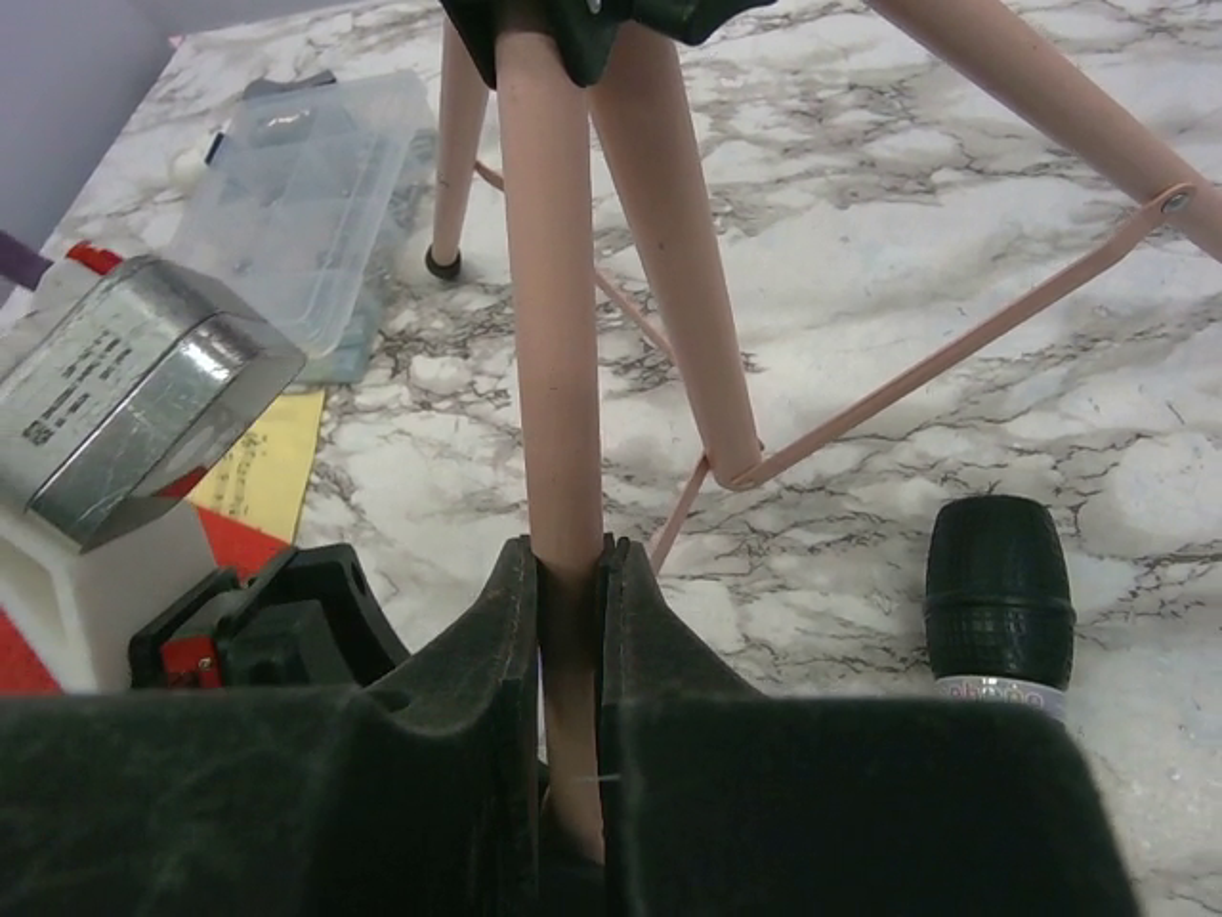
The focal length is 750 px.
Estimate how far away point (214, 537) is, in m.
0.38
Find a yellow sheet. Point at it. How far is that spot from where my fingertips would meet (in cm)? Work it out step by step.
Where the fingertips would meet: at (587, 562), depth ≈ 14.9 cm
Yellow sheet: at (256, 486), depth ≈ 38.8 cm
Ahead = object depth - fingertip depth = 38.8 - 14.9 = 23.9 cm
Right of the fingertips ≈ -18.2 cm
Down from the fingertips ≈ -0.8 cm
Total distance = √(ahead² + right² + down²) = √(23.9² + (-18.2)² + (-0.8)²) = 30.1 cm
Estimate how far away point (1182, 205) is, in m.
0.20
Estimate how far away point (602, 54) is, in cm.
11.4
